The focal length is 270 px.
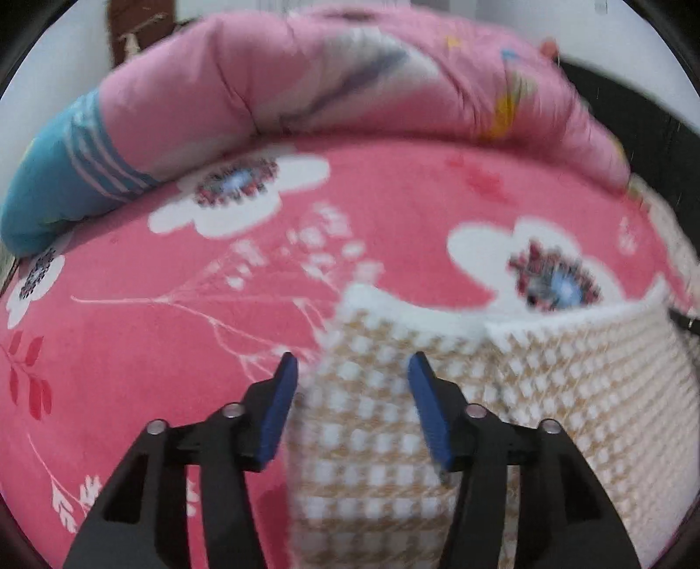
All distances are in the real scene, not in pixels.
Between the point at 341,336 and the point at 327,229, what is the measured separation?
0.149m

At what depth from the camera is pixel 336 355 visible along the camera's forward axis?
12.3 centimetres

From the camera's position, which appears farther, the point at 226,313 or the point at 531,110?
the point at 531,110

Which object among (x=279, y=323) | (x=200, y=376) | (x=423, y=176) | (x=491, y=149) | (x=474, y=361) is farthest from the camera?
(x=491, y=149)

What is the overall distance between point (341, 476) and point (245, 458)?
5.4 centimetres

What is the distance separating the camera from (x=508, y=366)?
0.353ft

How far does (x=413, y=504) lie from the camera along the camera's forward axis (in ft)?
0.289

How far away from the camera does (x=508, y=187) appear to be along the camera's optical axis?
1.064 feet

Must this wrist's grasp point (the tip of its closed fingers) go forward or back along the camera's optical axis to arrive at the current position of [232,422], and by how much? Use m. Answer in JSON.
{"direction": "back", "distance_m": 0.061}

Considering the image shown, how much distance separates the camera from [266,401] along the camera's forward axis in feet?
0.271

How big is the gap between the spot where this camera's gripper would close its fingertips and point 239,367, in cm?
7.6

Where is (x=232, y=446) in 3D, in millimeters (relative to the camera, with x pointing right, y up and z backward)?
(-33, -42, -62)

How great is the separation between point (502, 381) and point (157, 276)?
0.290 metres

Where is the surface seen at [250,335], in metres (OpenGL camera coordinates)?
(-0.068, -0.027, -0.174)

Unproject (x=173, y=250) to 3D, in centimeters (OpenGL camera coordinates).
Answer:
(-18.9, 4.8, -24.2)

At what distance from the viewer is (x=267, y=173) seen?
33.1 cm

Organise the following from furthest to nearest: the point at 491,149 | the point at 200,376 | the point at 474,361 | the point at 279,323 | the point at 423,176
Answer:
the point at 491,149
the point at 423,176
the point at 279,323
the point at 200,376
the point at 474,361

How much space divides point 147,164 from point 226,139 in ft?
0.452

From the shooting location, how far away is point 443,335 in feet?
0.397

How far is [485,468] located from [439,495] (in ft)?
0.192

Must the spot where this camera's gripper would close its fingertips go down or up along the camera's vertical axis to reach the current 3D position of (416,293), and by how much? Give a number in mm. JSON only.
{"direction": "up", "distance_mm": 36}

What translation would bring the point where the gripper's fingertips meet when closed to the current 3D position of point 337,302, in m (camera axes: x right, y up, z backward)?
(-0.009, 0.029, -0.068)

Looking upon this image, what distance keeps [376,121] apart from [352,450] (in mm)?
455

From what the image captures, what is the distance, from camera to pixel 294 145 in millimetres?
385

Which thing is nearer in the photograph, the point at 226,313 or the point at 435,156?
the point at 226,313

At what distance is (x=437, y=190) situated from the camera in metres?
0.299

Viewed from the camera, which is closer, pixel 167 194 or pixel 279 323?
pixel 279 323
